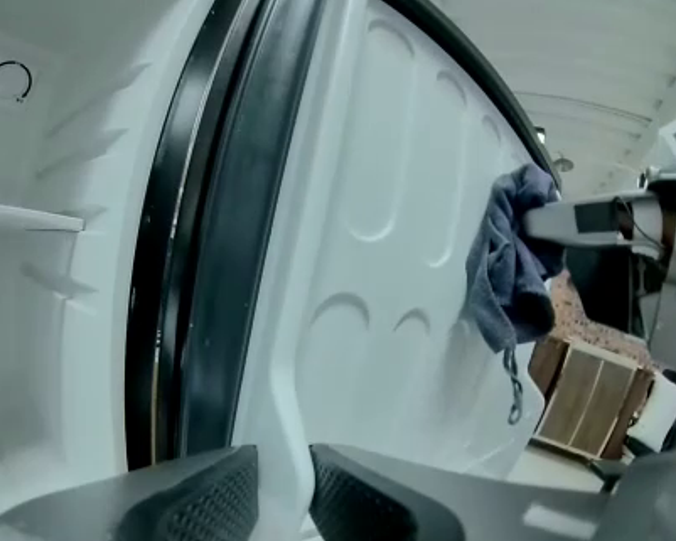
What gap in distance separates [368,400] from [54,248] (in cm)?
22.7

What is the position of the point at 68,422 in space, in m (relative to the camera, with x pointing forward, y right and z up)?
(0.089, -0.176, -0.096)

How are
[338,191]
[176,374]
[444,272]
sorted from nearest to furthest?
1. [176,374]
2. [338,191]
3. [444,272]

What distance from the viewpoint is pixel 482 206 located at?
0.206 metres

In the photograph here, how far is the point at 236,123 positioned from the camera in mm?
86

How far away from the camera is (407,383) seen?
173 millimetres

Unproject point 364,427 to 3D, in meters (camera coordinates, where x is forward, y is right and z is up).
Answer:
(0.156, 0.023, -0.106)

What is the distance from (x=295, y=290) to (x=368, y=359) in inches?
3.07

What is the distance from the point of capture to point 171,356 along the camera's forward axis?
8.4 centimetres

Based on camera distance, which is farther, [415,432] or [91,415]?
[415,432]

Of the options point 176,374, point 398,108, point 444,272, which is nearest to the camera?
point 176,374

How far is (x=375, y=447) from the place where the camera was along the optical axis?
0.545 feet

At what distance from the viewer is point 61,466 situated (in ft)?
0.288

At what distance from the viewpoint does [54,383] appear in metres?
0.094

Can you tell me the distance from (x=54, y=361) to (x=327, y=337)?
181 mm

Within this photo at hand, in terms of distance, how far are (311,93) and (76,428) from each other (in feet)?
0.759

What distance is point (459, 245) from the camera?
0.620 feet

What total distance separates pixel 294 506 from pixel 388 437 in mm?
117

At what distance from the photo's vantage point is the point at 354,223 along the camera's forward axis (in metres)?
0.134

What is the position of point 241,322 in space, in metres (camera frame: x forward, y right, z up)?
(0.091, -0.037, -0.020)

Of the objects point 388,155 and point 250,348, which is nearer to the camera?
point 250,348

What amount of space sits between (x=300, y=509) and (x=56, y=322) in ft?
0.577
